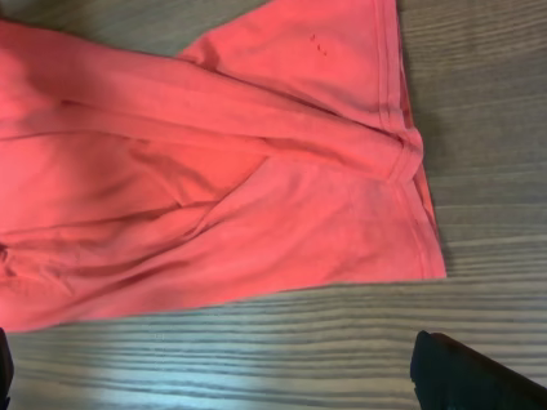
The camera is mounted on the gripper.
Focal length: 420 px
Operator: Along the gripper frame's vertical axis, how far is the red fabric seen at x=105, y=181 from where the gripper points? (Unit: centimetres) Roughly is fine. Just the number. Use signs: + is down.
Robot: 8
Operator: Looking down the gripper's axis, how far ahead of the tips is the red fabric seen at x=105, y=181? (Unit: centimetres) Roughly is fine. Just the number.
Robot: 31
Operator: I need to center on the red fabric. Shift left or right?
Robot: left
